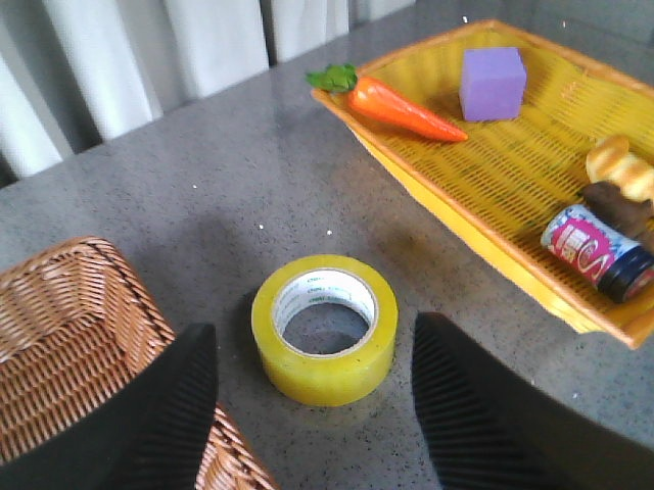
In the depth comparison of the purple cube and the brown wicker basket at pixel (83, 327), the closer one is the brown wicker basket.
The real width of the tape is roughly 107 mm.
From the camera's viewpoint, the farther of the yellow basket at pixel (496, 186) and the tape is the yellow basket.
